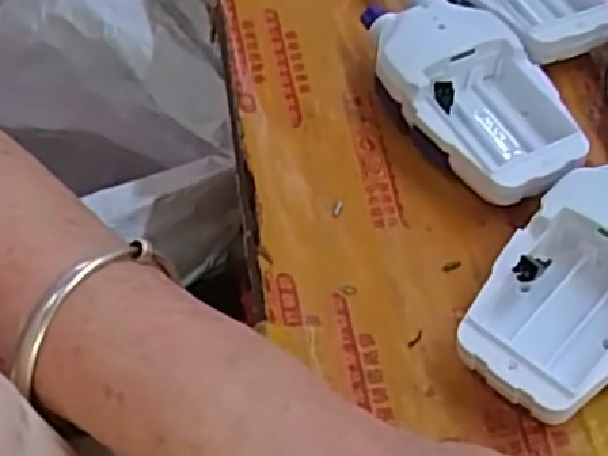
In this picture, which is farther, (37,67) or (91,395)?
(37,67)

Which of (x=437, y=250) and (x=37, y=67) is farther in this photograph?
(x=37, y=67)

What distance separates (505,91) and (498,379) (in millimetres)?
145

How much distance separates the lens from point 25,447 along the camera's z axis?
232mm

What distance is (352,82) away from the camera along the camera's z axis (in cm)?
40.0

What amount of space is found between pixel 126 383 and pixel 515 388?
0.442 ft

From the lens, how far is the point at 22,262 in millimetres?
258

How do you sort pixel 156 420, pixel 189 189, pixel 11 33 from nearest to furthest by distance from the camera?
pixel 156 420, pixel 189 189, pixel 11 33

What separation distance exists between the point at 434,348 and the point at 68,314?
0.140 meters

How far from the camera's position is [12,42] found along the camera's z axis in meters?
0.571

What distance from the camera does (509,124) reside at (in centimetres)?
37.2

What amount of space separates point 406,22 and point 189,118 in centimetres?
14.8

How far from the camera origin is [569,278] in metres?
0.318

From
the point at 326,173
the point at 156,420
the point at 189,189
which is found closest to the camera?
the point at 156,420

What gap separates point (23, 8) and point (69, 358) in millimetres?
374

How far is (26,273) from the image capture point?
25.5 centimetres

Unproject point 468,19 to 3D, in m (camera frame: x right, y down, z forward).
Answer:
(0.075, -0.095, 0.377)

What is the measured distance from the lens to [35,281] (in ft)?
0.833

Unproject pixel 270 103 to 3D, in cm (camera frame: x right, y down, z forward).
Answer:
(-1.5, -5.9, 40.0)

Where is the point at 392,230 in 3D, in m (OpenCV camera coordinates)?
(0.038, 0.001, 0.354)

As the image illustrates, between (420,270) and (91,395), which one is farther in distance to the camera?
(420,270)

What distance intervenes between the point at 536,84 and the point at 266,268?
0.146 meters

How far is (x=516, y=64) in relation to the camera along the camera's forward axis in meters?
0.371
